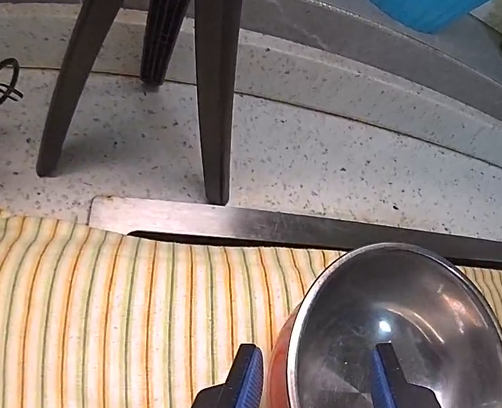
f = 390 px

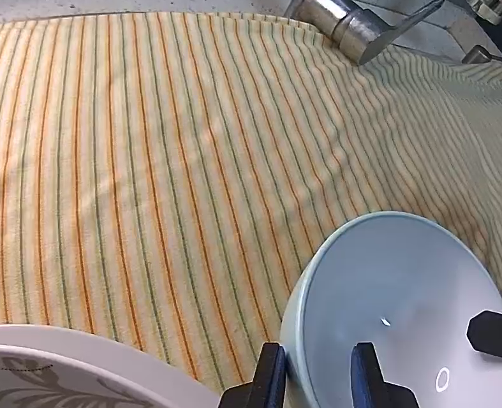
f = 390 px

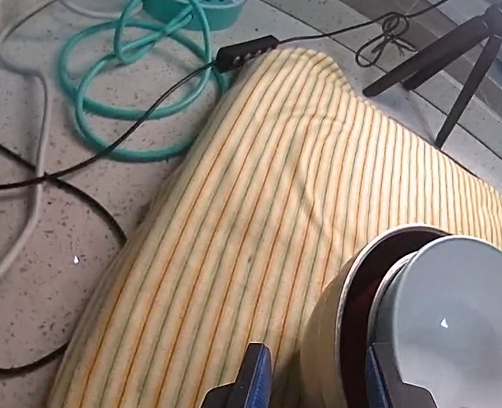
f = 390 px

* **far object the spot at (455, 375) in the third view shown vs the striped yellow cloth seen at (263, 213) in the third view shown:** the striped yellow cloth seen at (263, 213) in the third view shown
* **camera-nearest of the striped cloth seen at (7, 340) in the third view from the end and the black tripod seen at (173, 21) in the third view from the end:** the striped cloth
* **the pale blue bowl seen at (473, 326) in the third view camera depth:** 0.16 metres
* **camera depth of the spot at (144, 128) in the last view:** 0.29 metres
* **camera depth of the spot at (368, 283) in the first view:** 0.15 metres
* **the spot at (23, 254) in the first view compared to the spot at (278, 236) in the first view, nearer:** the spot at (23, 254) in the first view
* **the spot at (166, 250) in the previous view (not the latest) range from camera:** 0.17 metres
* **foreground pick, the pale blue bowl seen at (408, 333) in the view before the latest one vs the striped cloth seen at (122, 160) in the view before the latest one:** the pale blue bowl
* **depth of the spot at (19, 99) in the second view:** 0.19 metres
